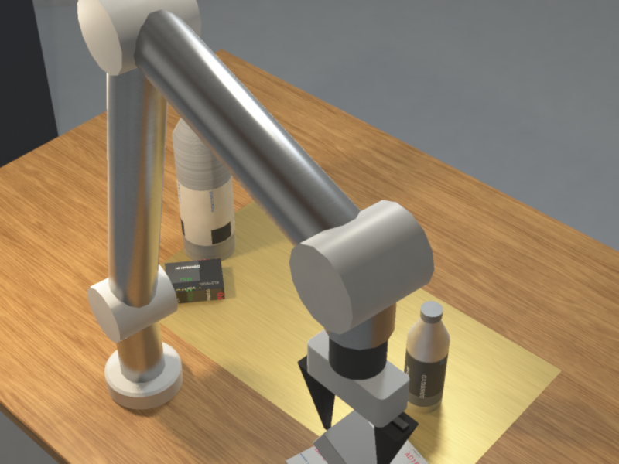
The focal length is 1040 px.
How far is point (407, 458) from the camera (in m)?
1.401
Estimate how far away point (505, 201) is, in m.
1.853
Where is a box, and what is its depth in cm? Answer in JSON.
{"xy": [196, 280], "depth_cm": 166.0}
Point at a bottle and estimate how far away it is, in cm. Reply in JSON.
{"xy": [203, 198], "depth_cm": 163.6}
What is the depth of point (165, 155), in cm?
195.2
